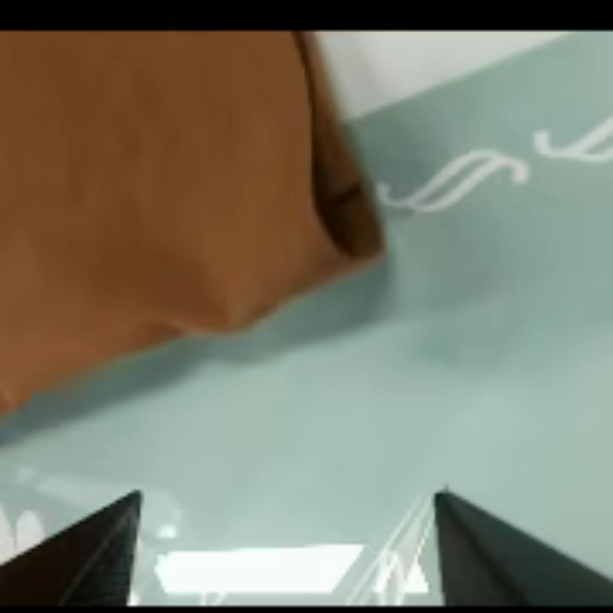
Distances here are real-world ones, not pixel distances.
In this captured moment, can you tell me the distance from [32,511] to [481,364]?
206 millimetres

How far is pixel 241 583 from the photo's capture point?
27.1cm

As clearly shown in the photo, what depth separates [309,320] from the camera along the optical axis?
0.22 metres

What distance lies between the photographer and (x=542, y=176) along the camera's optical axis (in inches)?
6.83

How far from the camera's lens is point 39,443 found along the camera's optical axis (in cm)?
29.5

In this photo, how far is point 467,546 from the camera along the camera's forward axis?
0.556 ft

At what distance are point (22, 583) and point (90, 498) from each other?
0.17 m

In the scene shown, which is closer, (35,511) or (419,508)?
(419,508)

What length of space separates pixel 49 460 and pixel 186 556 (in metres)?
0.07

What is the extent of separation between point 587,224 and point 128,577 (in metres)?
0.13

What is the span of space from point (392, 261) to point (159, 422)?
107 millimetres

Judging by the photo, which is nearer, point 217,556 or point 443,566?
point 443,566

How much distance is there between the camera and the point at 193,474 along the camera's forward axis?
0.860 feet

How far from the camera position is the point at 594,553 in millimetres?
203

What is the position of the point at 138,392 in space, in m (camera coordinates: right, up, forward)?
(-0.056, -0.029, 0.260)

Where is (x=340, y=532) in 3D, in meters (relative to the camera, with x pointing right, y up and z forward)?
(0.011, -0.070, 0.240)

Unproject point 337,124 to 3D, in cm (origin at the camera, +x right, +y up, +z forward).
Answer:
(0.7, 4.3, 19.1)

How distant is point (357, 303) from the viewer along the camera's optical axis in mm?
208

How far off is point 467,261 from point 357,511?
0.09 meters

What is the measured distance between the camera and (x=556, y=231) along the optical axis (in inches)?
6.95

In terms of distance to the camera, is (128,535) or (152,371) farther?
(152,371)
